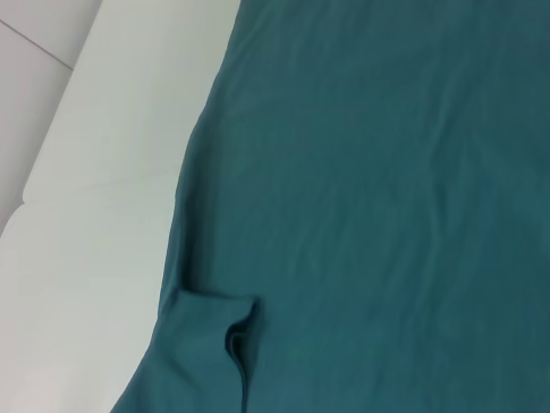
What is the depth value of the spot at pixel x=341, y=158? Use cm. The spot at pixel x=341, y=158 sits about 48.1 cm away.
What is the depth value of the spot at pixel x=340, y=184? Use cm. The spot at pixel x=340, y=184 sits about 46.8 cm away.
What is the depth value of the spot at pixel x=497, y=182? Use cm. The spot at pixel x=497, y=182 sits about 37.7 cm away.
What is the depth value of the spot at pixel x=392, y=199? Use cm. The spot at pixel x=392, y=199 sits about 42.7 cm away.
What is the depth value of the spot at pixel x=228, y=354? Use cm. The spot at pixel x=228, y=354 sits about 44.6 cm away.
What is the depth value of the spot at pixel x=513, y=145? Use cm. The spot at pixel x=513, y=145 sits about 38.1 cm away.
